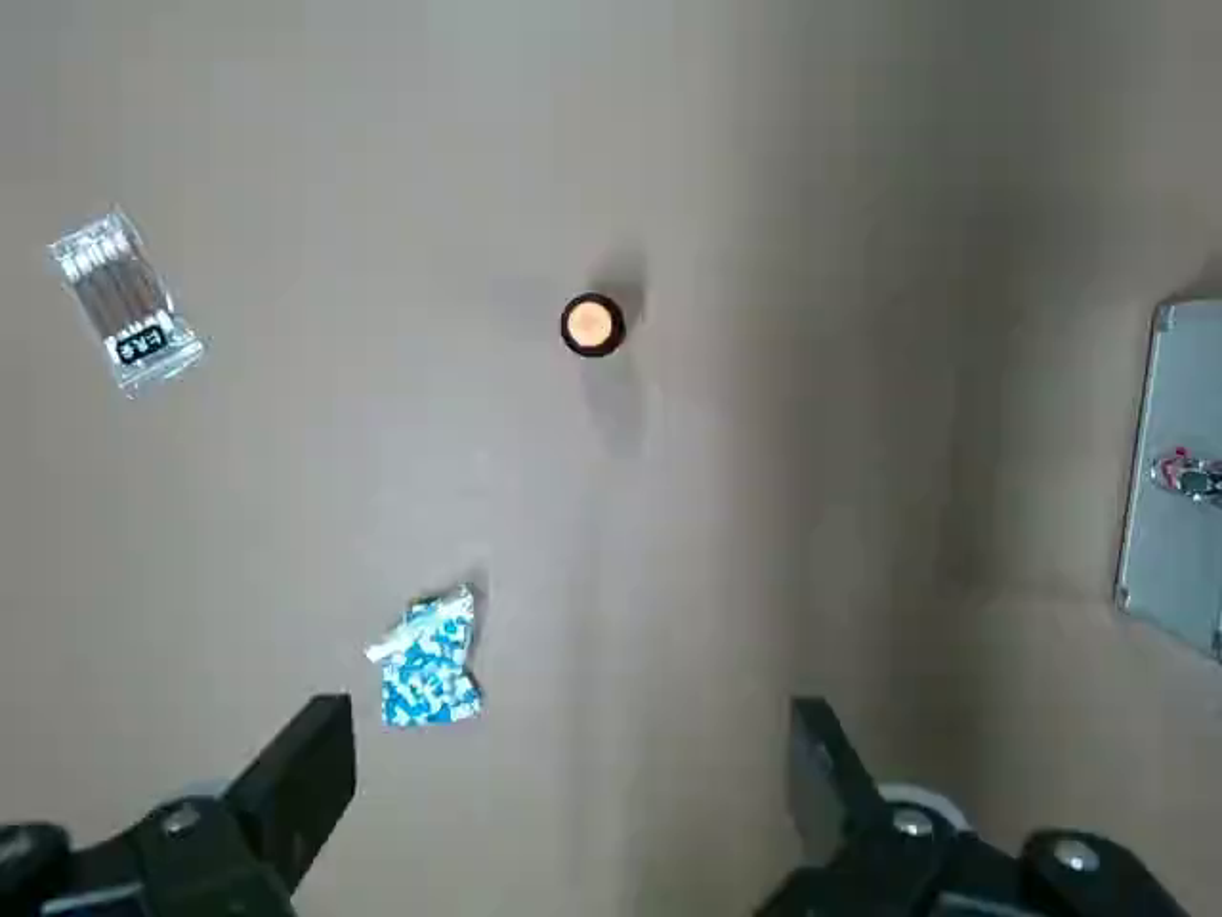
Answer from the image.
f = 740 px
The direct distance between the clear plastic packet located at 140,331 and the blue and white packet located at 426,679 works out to 365 mm.
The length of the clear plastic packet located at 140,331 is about 131 mm.
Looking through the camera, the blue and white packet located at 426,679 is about 615 mm away.
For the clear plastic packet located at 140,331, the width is 67 mm.
